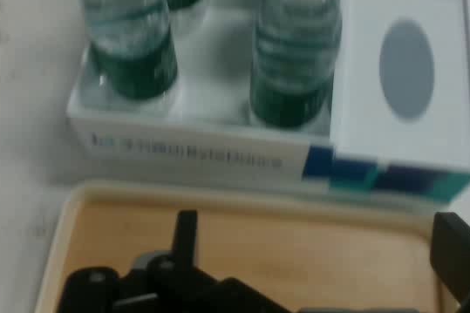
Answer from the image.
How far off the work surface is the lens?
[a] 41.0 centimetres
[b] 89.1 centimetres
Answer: [a] 41.0 centimetres
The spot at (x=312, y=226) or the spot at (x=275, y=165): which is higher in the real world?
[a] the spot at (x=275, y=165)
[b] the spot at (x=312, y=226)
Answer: [a] the spot at (x=275, y=165)
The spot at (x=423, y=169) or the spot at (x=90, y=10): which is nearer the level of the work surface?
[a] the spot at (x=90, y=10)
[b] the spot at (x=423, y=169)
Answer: [b] the spot at (x=423, y=169)
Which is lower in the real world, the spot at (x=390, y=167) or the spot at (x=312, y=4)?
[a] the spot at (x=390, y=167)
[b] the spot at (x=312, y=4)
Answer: [a] the spot at (x=390, y=167)
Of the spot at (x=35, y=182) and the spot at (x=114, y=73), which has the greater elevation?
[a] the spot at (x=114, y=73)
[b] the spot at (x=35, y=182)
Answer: [a] the spot at (x=114, y=73)
